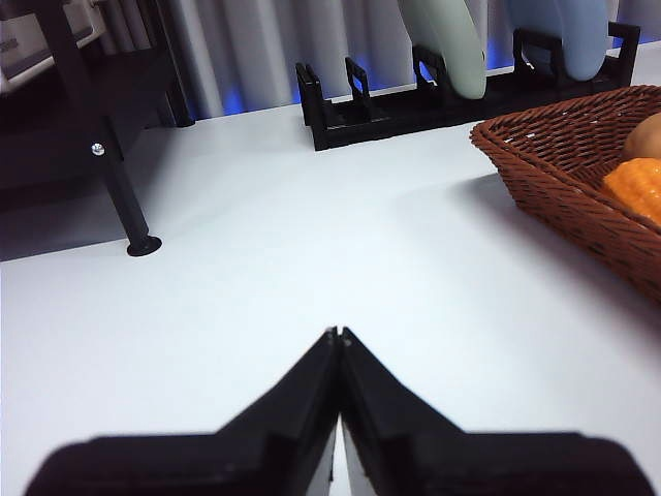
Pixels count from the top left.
Find the depth of the black shelf leg at (119, 185).
Options: 14 inches | 27 inches | 49 inches | 8 inches
14 inches
What distance is the basket at (558, 185) from the camera at?
Options: 4 inches | 11 inches | 7 inches
11 inches
Estimate the distance from the camera to the point at (447, 247).
Options: 14 inches | 29 inches
14 inches
